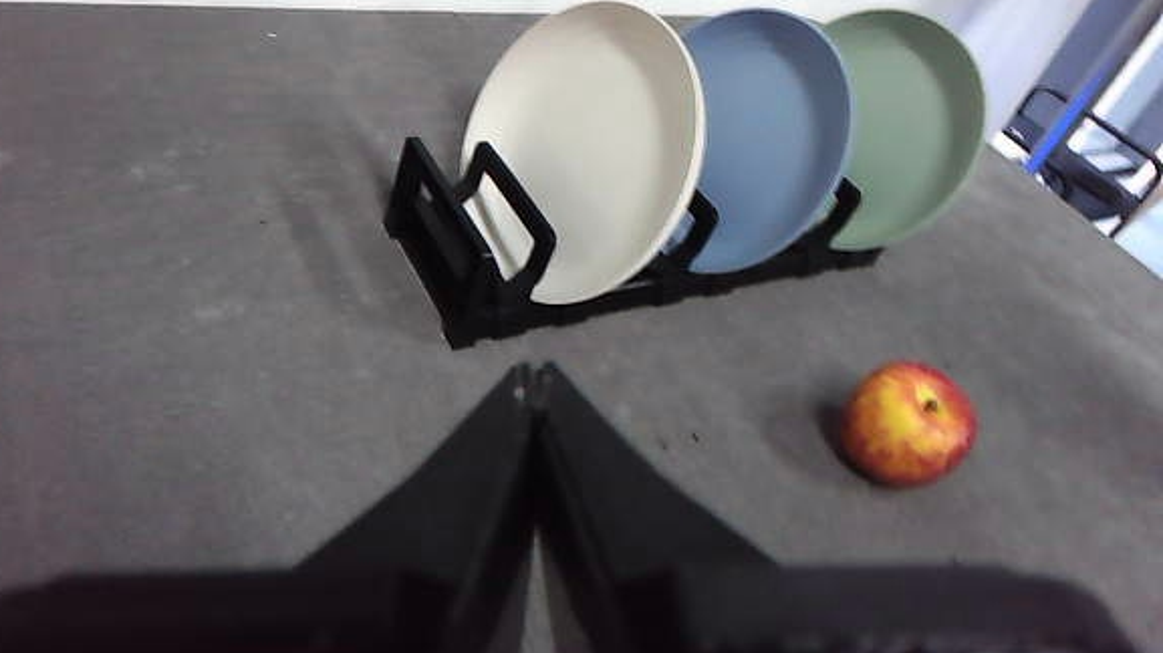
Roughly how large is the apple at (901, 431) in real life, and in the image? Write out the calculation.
Physical size ≈ 8.1 cm
Opposite edges: (865, 474), (949, 376)
Apparent size = sqrt((949 - 865)^2 + (474 - 376)^2) = 129 px
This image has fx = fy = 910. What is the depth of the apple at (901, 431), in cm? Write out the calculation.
Depth = focal length * physical size / apparent size = 910 * 8.1 / 129 = 57.1 cm
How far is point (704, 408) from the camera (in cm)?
59.2
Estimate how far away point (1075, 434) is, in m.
0.677
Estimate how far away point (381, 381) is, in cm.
53.2
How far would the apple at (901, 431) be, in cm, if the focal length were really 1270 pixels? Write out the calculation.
Depth = focal length * physical size / apparent size = 1270 * 8.1 / 129 = 79.7 cm
